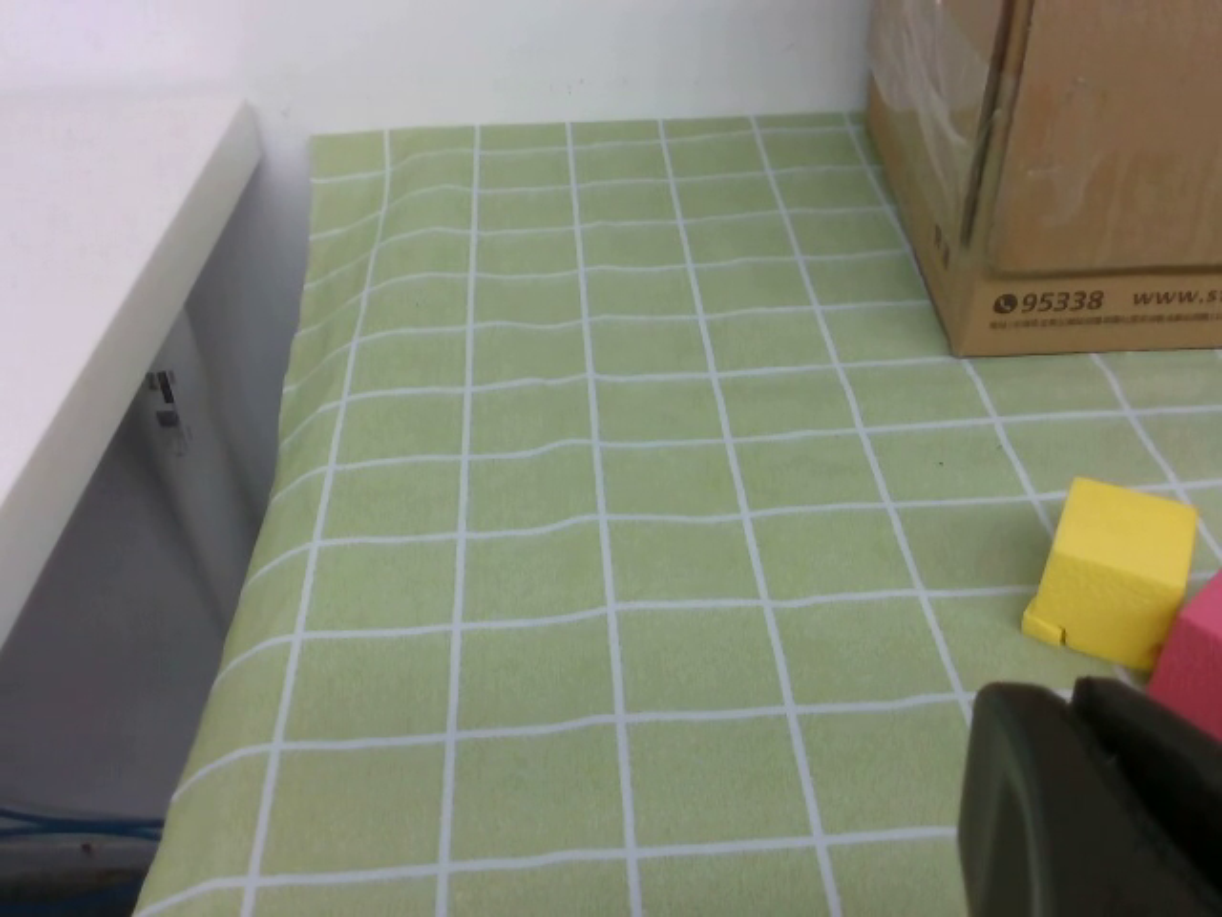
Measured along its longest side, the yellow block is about 5.0 cm.
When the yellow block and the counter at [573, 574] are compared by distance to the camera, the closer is the yellow block.
